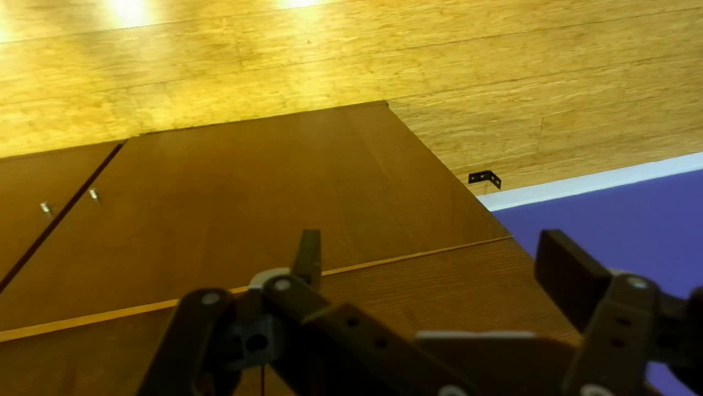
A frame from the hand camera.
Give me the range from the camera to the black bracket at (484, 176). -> It's roughly 1.47 meters from the lens.
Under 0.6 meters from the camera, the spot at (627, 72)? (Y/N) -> N
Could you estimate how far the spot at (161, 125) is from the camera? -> Approximately 1.13 meters.
